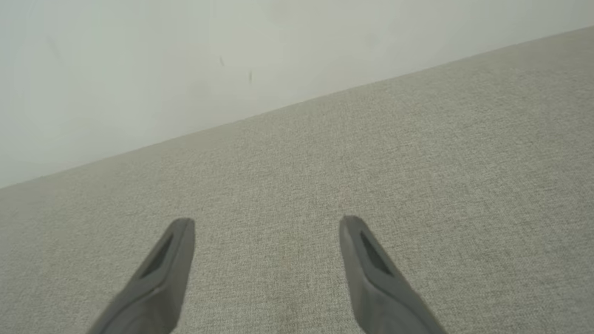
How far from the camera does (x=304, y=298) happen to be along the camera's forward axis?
191 millimetres

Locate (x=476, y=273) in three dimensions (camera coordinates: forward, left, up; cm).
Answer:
(17.8, -8.9, -5.3)

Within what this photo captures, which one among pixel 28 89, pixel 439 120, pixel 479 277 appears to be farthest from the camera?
pixel 28 89

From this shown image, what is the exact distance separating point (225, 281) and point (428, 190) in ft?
0.460

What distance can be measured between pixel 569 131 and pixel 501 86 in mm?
87

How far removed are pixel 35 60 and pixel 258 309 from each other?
0.601 metres

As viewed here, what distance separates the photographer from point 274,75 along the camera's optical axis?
1.912ft

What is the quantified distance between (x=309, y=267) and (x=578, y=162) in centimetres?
17.1

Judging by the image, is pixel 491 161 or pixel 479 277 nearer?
pixel 479 277

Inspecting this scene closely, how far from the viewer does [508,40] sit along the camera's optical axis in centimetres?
54.3

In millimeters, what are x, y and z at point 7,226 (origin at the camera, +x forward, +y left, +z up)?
(365, 311, -62)

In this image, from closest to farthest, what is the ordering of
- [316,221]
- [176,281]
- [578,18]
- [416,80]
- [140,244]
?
[176,281]
[316,221]
[140,244]
[416,80]
[578,18]

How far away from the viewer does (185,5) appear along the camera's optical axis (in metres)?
0.535

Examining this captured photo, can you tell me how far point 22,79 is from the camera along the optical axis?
0.590 m

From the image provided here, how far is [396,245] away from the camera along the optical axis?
20.4 centimetres

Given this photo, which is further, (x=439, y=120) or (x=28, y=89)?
(x=28, y=89)

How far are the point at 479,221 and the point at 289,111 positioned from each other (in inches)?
10.19

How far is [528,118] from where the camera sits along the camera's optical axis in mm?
272

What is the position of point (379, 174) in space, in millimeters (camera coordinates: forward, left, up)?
(261, -58, -6)

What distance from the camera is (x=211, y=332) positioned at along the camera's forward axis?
7.44 inches

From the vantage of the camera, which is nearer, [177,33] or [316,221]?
[316,221]

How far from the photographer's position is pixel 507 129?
26.7 cm

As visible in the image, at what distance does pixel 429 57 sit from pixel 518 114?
30.6 cm
